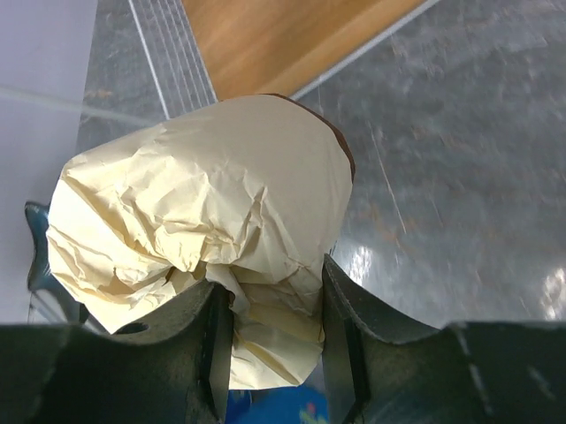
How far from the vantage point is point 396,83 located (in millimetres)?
269

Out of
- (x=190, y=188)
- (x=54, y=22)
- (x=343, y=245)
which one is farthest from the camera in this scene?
(x=54, y=22)

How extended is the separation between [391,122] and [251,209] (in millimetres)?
205

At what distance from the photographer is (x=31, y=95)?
503mm

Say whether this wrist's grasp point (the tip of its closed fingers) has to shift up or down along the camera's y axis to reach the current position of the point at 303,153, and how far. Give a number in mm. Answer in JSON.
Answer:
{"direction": "up", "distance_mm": 41}

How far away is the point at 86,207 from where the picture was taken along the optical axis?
4.56 inches

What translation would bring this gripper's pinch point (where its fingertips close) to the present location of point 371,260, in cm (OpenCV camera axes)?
(7.7, 1.9, 13.8)

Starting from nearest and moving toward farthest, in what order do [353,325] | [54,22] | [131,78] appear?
[353,325]
[131,78]
[54,22]

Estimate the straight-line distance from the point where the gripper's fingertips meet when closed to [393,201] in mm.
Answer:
158

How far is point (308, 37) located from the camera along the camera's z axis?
0.292 m

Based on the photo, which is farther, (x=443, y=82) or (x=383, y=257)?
(x=383, y=257)

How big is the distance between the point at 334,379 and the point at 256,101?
9.7 centimetres

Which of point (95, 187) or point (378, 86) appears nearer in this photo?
point (95, 187)

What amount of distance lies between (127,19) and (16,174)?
0.974ft

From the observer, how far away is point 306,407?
29.8 cm

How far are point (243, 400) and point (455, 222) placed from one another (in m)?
0.235

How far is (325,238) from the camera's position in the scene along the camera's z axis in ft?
0.399

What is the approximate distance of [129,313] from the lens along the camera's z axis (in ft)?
0.423

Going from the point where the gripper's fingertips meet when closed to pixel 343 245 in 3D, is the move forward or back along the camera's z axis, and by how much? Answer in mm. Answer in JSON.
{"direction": "forward", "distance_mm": 150}

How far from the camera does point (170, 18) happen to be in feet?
1.303

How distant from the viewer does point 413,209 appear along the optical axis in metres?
0.267

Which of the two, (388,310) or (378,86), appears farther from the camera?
(378,86)

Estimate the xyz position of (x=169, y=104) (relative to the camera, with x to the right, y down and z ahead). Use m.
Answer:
(-0.132, -0.127, 0.405)

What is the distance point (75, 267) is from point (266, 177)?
0.080 metres

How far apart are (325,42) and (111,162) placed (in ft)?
0.755

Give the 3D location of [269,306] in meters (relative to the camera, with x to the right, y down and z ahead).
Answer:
(-0.004, 0.033, 0.122)

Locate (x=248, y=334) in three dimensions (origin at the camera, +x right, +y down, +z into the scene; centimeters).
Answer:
(-1.2, 4.4, 12.6)
